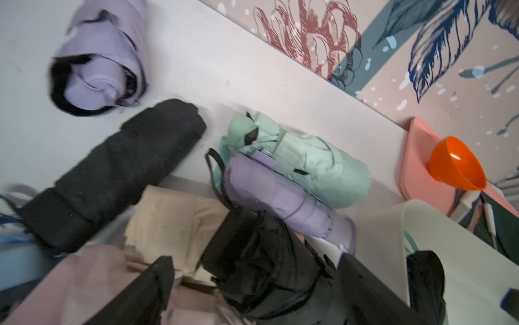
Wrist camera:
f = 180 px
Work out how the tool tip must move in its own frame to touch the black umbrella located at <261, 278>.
right: 0.4 cm, down: 3.8 cm, forward: 1.5 cm

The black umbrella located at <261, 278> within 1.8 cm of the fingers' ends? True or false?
false

